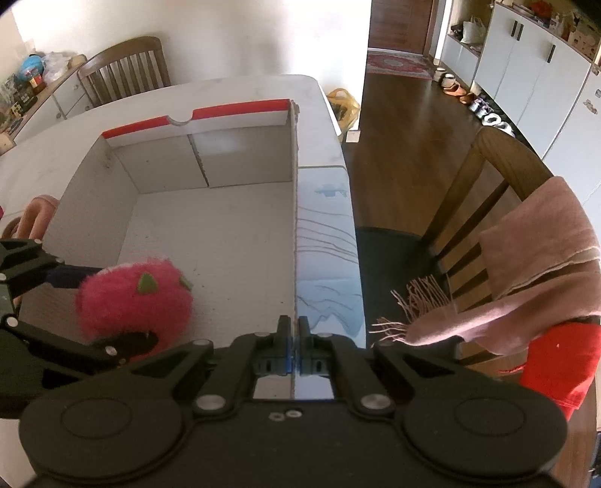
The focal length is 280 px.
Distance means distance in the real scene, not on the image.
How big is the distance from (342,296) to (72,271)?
0.740 feet

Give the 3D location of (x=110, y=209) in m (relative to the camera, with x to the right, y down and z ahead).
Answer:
(-0.198, -0.050, 0.248)

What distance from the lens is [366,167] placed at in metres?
1.319

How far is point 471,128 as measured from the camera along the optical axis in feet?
5.051

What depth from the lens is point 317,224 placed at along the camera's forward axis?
0.282 metres

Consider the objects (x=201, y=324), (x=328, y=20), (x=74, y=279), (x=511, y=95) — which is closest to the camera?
(x=74, y=279)

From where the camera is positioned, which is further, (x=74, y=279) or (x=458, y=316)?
(x=458, y=316)

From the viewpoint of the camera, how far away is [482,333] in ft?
1.266

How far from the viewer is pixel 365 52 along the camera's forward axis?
37.27 inches

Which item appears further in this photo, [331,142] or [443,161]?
[443,161]

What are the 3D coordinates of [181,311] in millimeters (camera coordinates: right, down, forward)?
(-88, 42, 198)

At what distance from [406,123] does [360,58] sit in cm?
68.2

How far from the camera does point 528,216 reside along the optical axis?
0.307 metres

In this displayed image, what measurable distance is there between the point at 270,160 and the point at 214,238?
96 millimetres

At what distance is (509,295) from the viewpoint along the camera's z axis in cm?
34.1

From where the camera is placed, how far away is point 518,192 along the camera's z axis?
34.2 centimetres

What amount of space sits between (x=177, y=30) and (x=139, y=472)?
129.9cm

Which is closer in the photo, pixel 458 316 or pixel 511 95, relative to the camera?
pixel 458 316

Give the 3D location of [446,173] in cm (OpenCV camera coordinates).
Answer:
(80.8, -44.8, 130.9)

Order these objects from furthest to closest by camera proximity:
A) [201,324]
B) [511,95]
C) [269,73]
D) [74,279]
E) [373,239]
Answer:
1. [511,95]
2. [269,73]
3. [373,239]
4. [201,324]
5. [74,279]

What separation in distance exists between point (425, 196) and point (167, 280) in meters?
1.292

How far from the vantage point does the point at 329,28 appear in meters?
0.849

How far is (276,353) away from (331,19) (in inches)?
48.09
